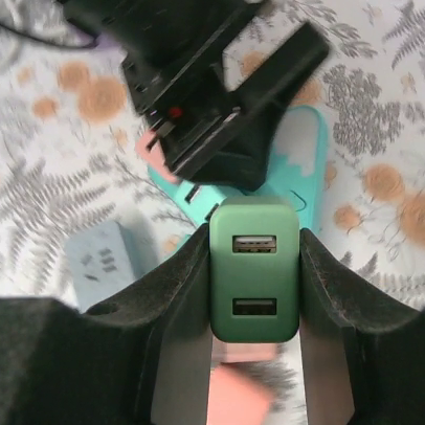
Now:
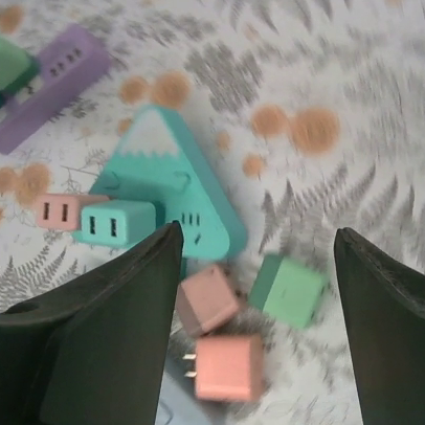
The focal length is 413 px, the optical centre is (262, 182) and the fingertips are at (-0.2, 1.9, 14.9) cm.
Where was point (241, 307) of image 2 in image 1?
[272, 356]
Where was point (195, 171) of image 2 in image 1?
[314, 202]
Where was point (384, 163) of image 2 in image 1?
out of view
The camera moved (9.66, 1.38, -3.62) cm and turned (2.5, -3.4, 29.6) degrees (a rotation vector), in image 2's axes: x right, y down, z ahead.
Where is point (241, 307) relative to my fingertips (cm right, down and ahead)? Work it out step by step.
Same point in image 1: (272, 356)
Lens distortion: small
Corrected for the turn = (272, 356) rotated by (-2.5, 3.4, -29.6) degrees = (388, 344)
Shift in x = 388 - 241 = 147 px
Pixels from centre = 388 - 262 = 126 px
Depth = (focal length × move right - pixels from centre × move ahead) / shift = (413 × 9.66 - 126 × (-3.62)) / 147 = (3989.58 - (-456.12)) / 147 = 4445.7 / 147 = 30.2 cm
Right of the camera = (x - centre x) × depth / focal length = (241 - 262) × 30.2 / 413 = -1.5 cm
Down from the camera = (y - centre y) × depth / focal length = (307 - 182) × 30.2 / 413 = 9.1 cm
Offset = (right, down, depth) - fingertips = (-1.5, 9.1, 30.2) - (-0.2, 1.9, 14.9) = (-1.3, 7.2, 15.3) cm
Would the fingertips close on that exact spot? no
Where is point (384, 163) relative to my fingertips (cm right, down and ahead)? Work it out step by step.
Same point in image 1: out of view, so can't triangulate
Depth ≈ 30.7 cm
Right of the camera = (x - centre x) × depth / focal length = (384 - 262) × 30.7 / 413 = 9.1 cm
Down from the camera = (y - centre y) × depth / focal length = (163 - 182) × 30.7 / 413 = -1.4 cm
Offset = (right, down, depth) - fingertips = (9.1, -1.4, 30.7) - (-0.2, 1.9, 14.9) = (9.3, -3.3, 15.8) cm
Would the fingertips close on that exact spot? no
